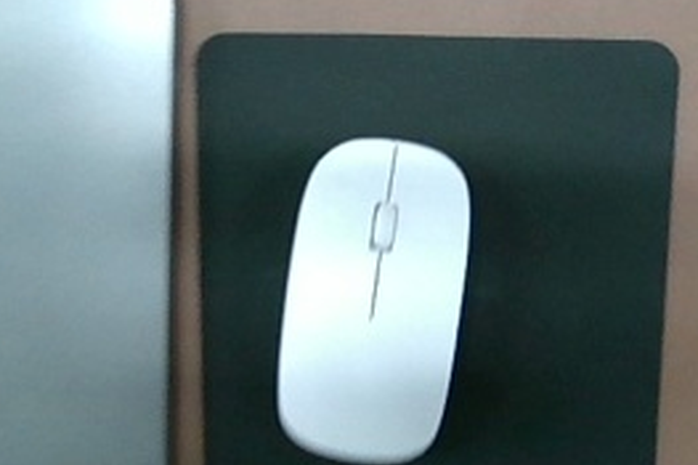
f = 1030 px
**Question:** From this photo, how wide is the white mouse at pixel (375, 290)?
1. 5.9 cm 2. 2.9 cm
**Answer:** 1

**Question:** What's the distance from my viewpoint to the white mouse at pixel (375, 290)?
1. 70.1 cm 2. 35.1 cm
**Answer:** 2

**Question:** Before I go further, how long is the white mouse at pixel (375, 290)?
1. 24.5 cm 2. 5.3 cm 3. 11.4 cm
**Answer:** 3

